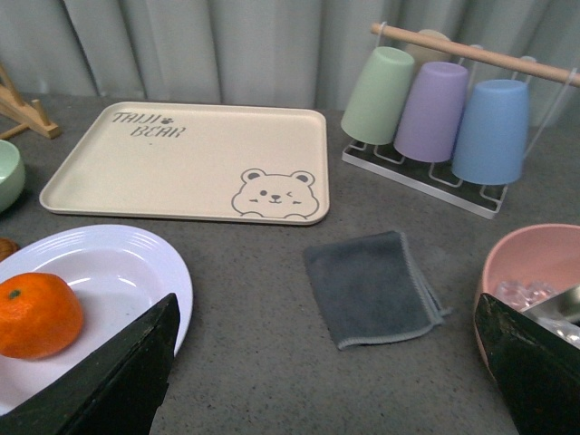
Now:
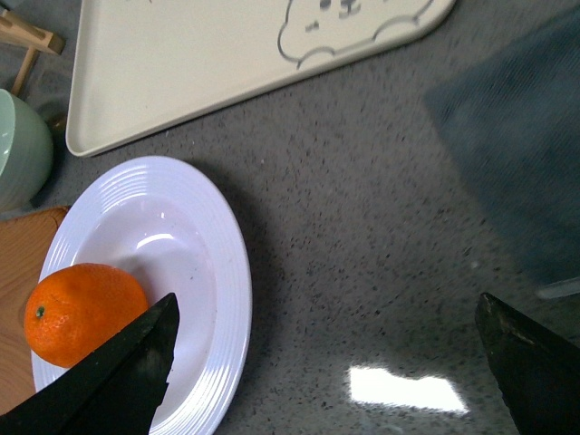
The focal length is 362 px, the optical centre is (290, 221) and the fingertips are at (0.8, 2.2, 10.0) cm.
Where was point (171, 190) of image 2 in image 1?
[142, 250]
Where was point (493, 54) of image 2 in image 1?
[335, 242]
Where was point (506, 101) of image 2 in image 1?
[337, 263]
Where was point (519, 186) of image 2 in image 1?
[337, 298]
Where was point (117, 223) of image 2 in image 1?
[76, 262]
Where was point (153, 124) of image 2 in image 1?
[125, 211]
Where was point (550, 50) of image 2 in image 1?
[356, 248]
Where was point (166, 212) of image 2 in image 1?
[126, 265]
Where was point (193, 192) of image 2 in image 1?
[160, 255]
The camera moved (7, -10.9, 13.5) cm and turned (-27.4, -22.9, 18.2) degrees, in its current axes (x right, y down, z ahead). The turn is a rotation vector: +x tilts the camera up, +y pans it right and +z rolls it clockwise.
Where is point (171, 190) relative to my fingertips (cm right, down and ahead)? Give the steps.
Match in image 1: (142, 250)
Lens distortion: small
Without the rotation = (142, 250) rotated by (27.4, 22.9, -18.2) degrees = (279, 97)
Parallax in x = 279 - 171 = 108 px
Pixels from centre = 279 - 290 = -11 px
Depth = (focal length · move right - pixels from centre · move ahead) / parallax = (362 · 7 - (-11) · 13.5) / 108 = (2534 - (-148.5)) / 108 = 2682.5 / 108 = 24.8 cm
Right of the camera = (x - centre x) · depth / focal length = (171 - 290) · 24.8 / 362 = -8.2 cm
Down from the camera = (y - centre y) · depth / focal length = (190 - 221) · 24.8 / 362 = -2.1 cm
From the fingertips = (right, down, depth) - fingertips = (-8.2, -2.1, 24.8) - (0.8, 2.2, 10.0) = (-9.0, -4.3, 14.8) cm
Would closing now pinch that exact spot? no
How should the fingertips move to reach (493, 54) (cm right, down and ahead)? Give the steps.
Match in image 1: (335, 242)
Lens distortion: small
Without the rotation = (335, 242) rotated by (27.4, 22.9, -18.2) degrees = (488, 0)
Parallax in y = 0 - 54 = -54 px
Pixels from centre = 0 - 221 = -221 px
Depth = (focal length · move down - pixels from centre · move ahead) / parallax = (362 · (-10.9) - (-221) · 13.5) / (-54) = (-3945.8 - (-2983.5)) / (-54) = -962.3 / (-54) = 17.8 cm
Right of the camera = (x - centre x) · depth / focal length = (493 - 290) · 17.8 / 362 = 10.0 cm
Down from the camera = (y - centre y) · depth / focal length = (54 - 221) · 17.8 / 362 = -8.2 cm
From the fingertips = (right, down, depth) - fingertips = (10.0, -8.2, 17.8) - (0.8, 2.2, 10.0) = (9.2, -10.4, 7.8) cm
Would closing now pinch that exact spot? no
